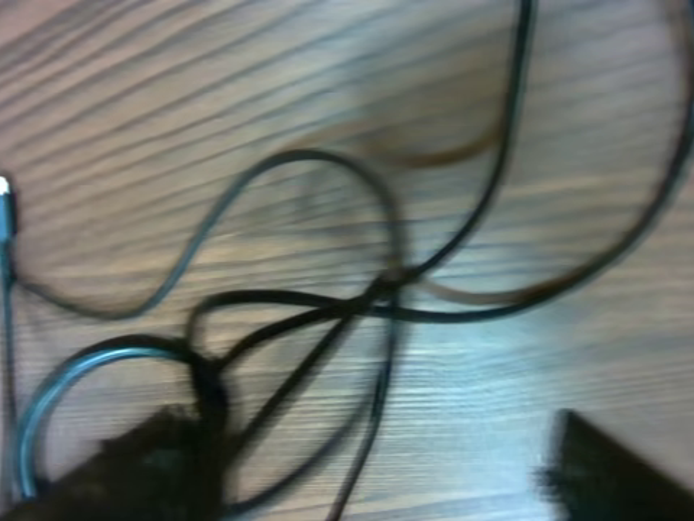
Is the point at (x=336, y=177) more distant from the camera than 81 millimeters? Yes.
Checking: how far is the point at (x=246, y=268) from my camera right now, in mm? Around 209 millimeters.
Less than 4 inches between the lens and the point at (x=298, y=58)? No.
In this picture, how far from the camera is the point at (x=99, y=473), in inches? Around 2.7 inches.
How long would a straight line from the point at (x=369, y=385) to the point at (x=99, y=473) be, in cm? Around 16.7 centimeters.
